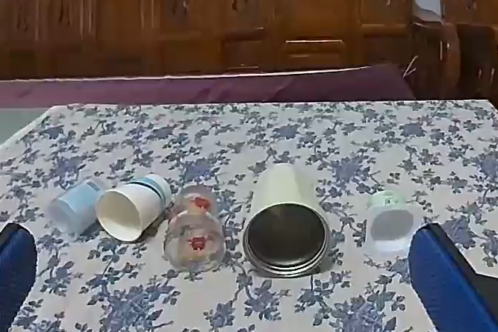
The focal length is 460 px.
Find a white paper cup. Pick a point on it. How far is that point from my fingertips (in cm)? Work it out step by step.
Where the fingertips would meet: pixel (226, 228), depth ≈ 12.9 cm
White paper cup: pixel (127, 210), depth ≈ 54.1 cm
Forward = object depth − fingertip depth = 54.1 − 12.9 = 41.2 cm
Right of the fingertips ≈ -11.6 cm
Down from the fingertips ≈ 9.5 cm
Straight-line distance = √(forward² + right² + down²) = √(41.2² + (-11.6)² + 9.5²) = 43.8 cm
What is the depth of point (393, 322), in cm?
37.9
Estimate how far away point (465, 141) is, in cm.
71.0
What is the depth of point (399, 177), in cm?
63.0
